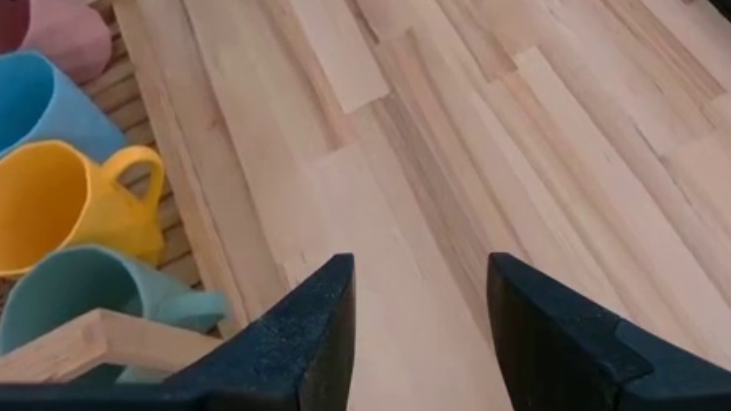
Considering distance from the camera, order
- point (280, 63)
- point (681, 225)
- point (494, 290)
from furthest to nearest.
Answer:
point (280, 63) → point (681, 225) → point (494, 290)

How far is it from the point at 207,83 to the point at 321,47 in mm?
104

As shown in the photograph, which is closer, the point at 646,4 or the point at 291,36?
the point at 646,4

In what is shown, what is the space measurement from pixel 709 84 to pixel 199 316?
1.249 feet

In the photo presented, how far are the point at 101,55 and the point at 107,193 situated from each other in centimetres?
21.4

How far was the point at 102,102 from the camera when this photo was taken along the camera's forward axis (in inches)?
18.66

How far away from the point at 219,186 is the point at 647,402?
395 millimetres

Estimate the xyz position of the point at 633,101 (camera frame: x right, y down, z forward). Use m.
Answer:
(0.197, -0.077, 0.378)

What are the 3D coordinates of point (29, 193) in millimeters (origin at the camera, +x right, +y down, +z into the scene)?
(-225, -8, 359)

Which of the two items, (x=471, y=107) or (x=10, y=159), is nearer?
(x=10, y=159)

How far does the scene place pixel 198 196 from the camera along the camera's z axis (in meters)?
0.42

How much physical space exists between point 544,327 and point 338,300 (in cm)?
3.1

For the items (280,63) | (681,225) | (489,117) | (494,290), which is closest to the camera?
(494,290)

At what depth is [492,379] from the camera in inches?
13.04

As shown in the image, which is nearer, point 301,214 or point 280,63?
point 301,214

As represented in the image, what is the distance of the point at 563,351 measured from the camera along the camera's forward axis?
73 mm

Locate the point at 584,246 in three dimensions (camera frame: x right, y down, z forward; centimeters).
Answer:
(14.6, 2.7, 34.9)

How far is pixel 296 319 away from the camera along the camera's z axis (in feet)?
0.25

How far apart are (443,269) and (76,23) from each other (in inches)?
14.54

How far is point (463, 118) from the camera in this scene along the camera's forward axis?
40.1cm

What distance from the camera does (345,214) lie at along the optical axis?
15.41 inches

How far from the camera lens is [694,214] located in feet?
1.12

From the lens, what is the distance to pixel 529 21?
1.379 feet
